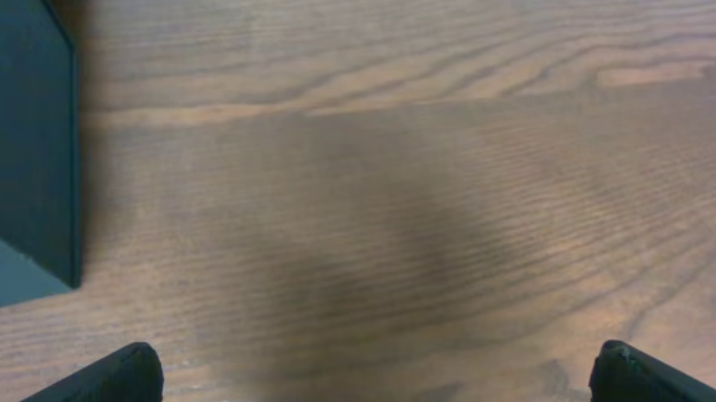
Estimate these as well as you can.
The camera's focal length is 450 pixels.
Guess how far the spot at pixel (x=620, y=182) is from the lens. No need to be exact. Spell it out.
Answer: twenty-nine centimetres
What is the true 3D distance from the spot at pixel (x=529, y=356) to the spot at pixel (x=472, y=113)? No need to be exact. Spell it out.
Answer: sixteen centimetres
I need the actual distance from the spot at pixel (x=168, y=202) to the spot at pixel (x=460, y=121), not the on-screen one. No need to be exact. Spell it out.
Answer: nineteen centimetres
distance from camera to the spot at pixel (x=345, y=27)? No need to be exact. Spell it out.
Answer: thirty-four centimetres
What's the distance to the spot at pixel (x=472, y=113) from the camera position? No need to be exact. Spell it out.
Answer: thirty-one centimetres
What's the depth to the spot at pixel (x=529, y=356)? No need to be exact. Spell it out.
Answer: twenty-three centimetres
